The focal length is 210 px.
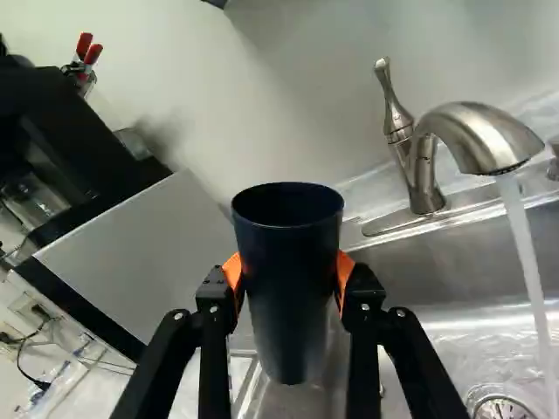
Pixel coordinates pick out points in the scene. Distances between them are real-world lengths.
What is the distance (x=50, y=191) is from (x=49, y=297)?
27.8 cm

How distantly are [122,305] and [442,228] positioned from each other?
56.9cm

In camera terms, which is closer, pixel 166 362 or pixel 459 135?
pixel 166 362

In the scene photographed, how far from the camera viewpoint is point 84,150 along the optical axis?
1.343ft

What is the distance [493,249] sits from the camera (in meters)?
0.34

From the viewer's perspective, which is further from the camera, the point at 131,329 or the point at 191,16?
the point at 191,16

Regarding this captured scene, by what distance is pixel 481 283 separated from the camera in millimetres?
370

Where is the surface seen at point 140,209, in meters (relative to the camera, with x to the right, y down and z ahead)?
(-0.305, -0.018, 0.431)

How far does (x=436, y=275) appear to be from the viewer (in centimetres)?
39.6

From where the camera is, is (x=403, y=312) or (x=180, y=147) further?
(x=180, y=147)

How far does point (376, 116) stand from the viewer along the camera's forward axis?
430mm

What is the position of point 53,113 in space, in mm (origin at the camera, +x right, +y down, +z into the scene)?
(-446, -201, 383)

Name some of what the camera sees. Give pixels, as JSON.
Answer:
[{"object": "running water", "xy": [523, 254]}, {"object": "dark cup", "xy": [288, 276]}]

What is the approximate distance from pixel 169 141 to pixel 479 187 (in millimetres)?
753

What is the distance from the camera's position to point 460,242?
0.35m

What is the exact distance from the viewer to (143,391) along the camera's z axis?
0.274ft

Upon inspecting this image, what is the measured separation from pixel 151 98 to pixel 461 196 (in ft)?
2.48

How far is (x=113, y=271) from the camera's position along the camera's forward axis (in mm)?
364
